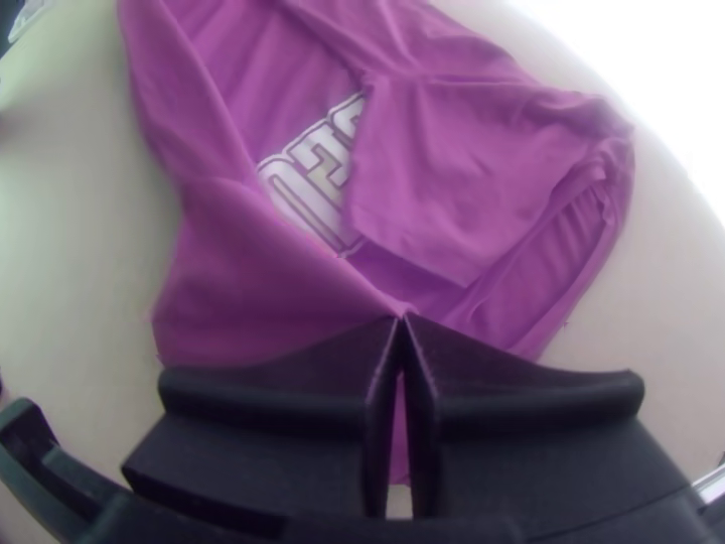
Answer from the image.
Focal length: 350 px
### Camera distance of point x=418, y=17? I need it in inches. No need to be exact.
10 in

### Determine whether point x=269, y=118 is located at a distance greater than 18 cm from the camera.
yes

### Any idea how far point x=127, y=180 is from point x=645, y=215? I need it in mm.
456 mm

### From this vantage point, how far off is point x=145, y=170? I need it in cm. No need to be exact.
23 cm

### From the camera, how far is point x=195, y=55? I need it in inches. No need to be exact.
8 in

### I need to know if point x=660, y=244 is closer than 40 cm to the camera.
yes

